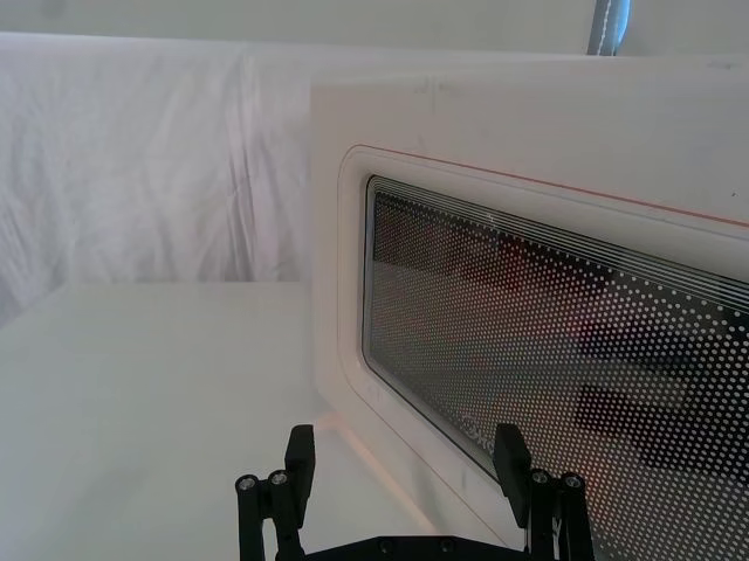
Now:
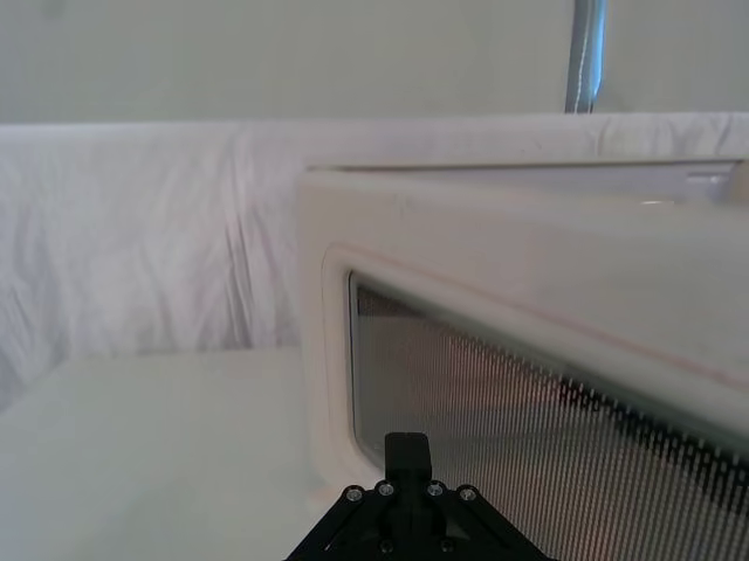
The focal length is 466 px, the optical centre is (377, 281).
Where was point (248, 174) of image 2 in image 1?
[256, 100]
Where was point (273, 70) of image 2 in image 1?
out of view
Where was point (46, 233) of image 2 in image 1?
[43, 151]
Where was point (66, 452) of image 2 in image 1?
[67, 366]
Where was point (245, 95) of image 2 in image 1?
[253, 20]
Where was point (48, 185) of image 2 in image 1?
[45, 99]
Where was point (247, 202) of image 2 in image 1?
[253, 130]
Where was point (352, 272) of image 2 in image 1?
[372, 177]
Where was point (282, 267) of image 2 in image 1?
[287, 200]
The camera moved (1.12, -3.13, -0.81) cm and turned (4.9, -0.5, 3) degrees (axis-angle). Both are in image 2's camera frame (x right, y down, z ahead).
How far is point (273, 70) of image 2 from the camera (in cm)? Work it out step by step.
In image 1: out of view, so can't triangulate
Depth ≈ 83.7 cm
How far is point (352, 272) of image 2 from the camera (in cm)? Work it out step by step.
In image 1: (372, 177)
Lens distortion: small
With the camera's turn undone = (372, 177) rotated by (-4.9, 0.5, -3) degrees = (372, 218)
Shift in y = 218 - 272 = -54 px
Pixels from centre = 218 - 281 = -63 px
Depth = (focal length * move down - pixels from centre * move ahead) / shift = (466 * (-3.13) - (-63) * (-0.81)) / (-54) = (-1458.58 - 51.03) / (-54) = -1509.61 / (-54) = 28.0 cm
